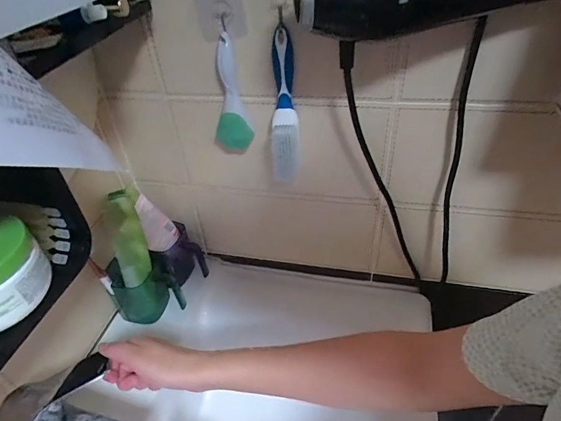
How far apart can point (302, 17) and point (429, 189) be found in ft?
1.005

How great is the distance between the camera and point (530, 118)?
44.5 centimetres

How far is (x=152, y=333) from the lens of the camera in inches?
24.05

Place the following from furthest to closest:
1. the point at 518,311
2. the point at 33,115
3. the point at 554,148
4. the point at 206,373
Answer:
the point at 554,148
the point at 206,373
the point at 518,311
the point at 33,115

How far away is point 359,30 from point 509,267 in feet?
1.455

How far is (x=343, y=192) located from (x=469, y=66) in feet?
0.740

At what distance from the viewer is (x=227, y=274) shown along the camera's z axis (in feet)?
2.305

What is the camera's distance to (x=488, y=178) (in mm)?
502

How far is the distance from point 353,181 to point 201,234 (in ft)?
0.968

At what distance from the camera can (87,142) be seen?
0.761 ft

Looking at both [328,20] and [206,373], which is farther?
[206,373]

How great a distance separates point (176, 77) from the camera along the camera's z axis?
1.684ft

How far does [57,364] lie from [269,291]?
34.0 cm

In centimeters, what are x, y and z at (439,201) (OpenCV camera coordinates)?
(22.0, -1.2, 54.6)

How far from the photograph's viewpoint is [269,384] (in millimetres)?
380

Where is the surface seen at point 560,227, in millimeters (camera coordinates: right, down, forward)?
(373, 23, 530)

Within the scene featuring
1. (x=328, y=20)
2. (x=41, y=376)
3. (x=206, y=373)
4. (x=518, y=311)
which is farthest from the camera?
(x=41, y=376)

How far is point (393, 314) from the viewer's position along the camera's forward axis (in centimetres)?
64.7

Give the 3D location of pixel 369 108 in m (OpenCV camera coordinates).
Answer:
(0.108, -0.124, 0.484)

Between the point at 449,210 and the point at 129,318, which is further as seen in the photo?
the point at 129,318

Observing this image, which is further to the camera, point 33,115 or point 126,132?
point 126,132

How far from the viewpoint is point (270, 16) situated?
440mm

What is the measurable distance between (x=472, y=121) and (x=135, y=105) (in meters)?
0.440
